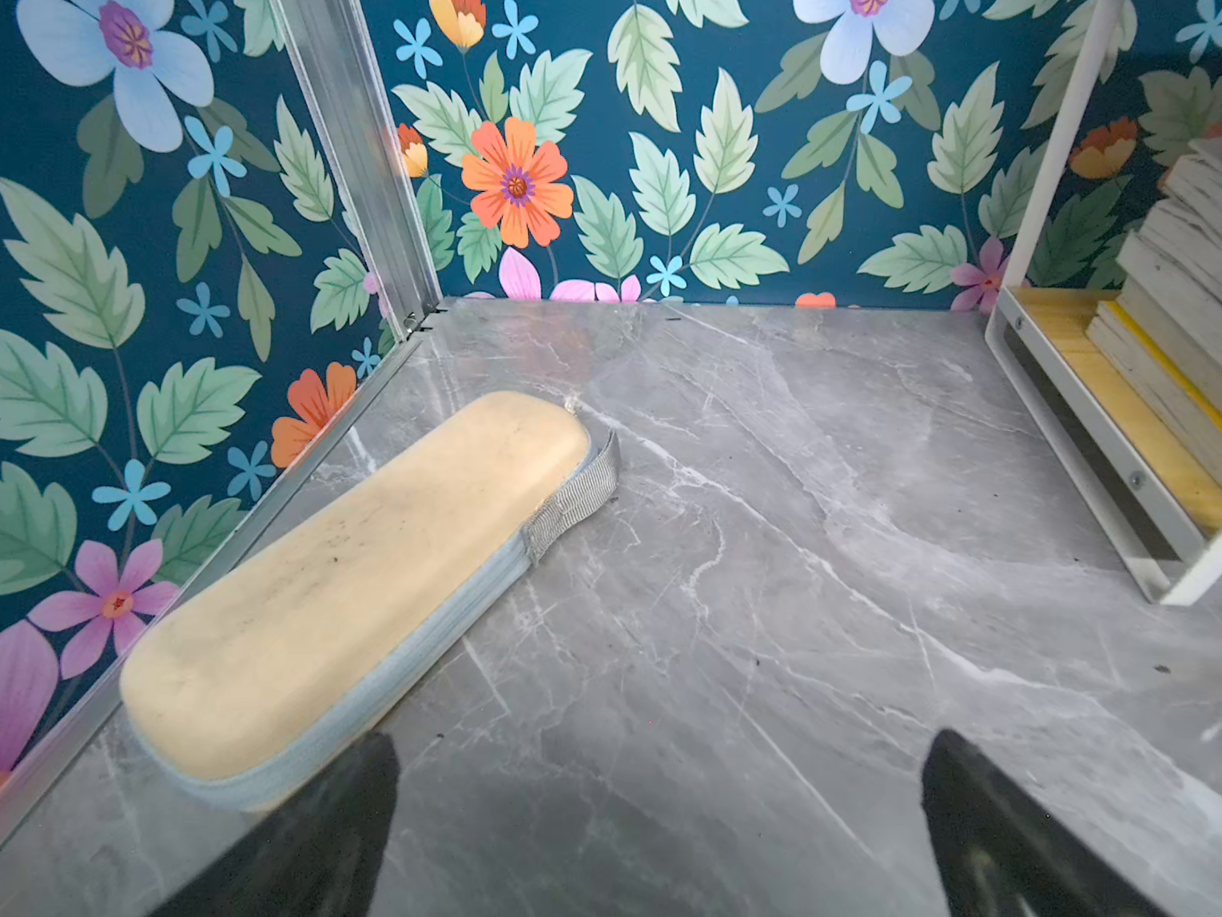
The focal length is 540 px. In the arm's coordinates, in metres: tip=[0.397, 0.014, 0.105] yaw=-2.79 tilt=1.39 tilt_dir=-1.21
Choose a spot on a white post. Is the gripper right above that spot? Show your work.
White post: at (1095, 55)
Spot straight below the gripper: below the picture
Gap right in the picture ≈ 0.222 m
Gap up in the picture ≈ 0.278 m
Picture right, in the arm's axes = (cos(yaw), sin(yaw)) = (cos(-2.79), sin(-2.79)) = (-0.939, -0.344)
Picture up, in the arm's axes = (-sin(yaw), cos(yaw)) = (0.344, -0.939)
Move = gap right · picture right + gap up · picture up = 0.222 · (-0.939, -0.344) + 0.278 · (0.344, -0.939) = (-0.113, -0.337) m
Goal = tip + move = (0.397, 0.014) + (-0.113, -0.337) = (0.284, -0.323) m
Length of the move = √((-0.113)² + (-0.337)²) = 0.355 m
Lined up (within 0.02 m)? 0.355 ≥ 0.02, so no
